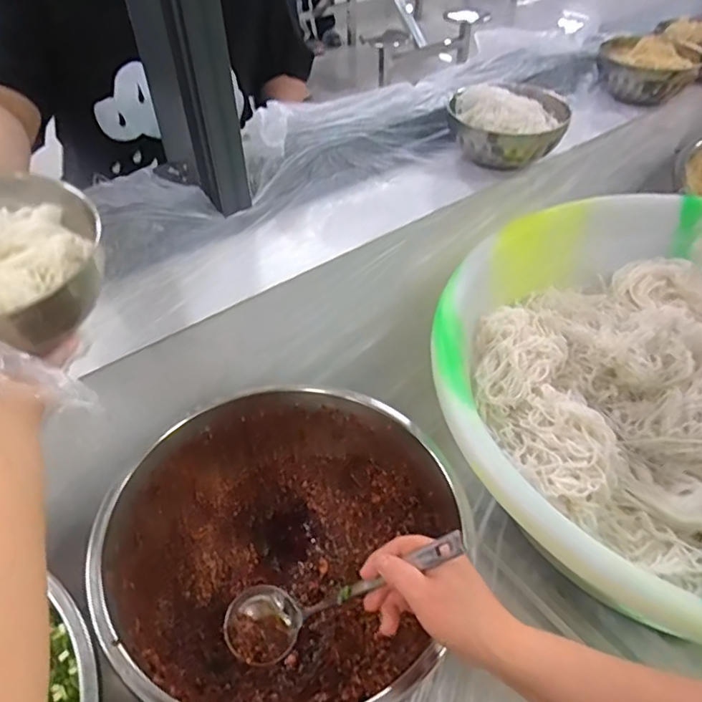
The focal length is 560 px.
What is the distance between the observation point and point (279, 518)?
65.3cm

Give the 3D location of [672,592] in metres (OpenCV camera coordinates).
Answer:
(0.250, 0.188, 0.433)

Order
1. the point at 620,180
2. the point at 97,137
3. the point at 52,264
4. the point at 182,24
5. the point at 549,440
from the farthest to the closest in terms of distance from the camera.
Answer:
1. the point at 620,180
2. the point at 97,137
3. the point at 549,440
4. the point at 182,24
5. the point at 52,264

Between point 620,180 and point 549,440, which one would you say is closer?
point 549,440

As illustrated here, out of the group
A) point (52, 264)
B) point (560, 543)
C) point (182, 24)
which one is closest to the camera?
point (52, 264)

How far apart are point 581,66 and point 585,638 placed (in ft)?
2.85

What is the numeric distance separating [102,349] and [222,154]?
0.846 ft

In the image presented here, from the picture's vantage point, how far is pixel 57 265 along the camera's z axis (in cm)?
40.6

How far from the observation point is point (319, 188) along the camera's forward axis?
2.433 ft

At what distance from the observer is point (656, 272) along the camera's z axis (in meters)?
0.81

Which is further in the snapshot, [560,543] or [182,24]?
[182,24]

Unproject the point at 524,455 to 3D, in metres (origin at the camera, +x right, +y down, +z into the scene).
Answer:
(0.196, 0.118, 0.627)

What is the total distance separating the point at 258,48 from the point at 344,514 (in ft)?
2.30

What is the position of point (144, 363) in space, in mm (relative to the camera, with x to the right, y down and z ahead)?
(-228, 14, 614)

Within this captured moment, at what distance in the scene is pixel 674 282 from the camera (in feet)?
2.58

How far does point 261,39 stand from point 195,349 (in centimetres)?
53.0

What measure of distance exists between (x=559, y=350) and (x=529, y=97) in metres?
0.38

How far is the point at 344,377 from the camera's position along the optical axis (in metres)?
0.75

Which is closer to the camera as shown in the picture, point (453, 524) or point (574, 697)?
point (574, 697)

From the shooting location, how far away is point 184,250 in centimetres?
66.1

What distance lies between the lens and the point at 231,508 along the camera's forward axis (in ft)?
2.15

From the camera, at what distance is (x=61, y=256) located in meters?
0.41

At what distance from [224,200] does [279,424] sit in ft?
0.92
